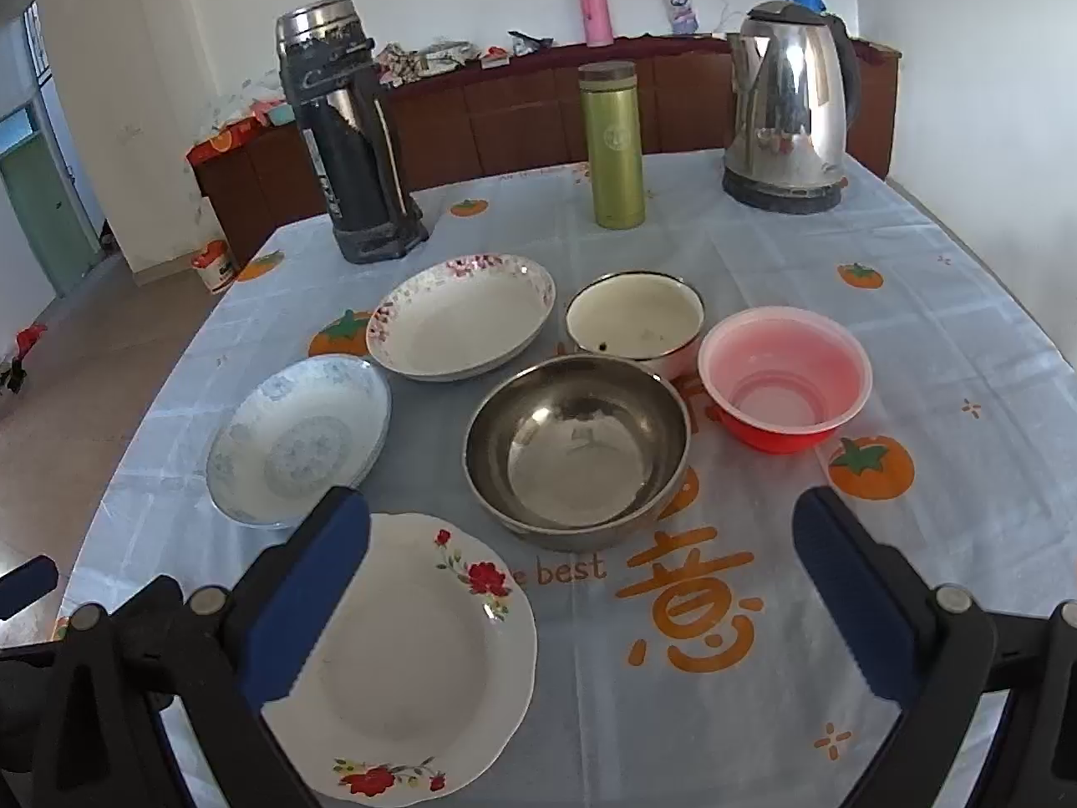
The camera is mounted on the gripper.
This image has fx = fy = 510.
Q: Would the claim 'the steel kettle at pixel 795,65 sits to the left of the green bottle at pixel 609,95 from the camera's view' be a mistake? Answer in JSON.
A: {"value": "yes"}
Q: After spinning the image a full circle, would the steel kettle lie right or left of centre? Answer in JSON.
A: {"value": "right"}
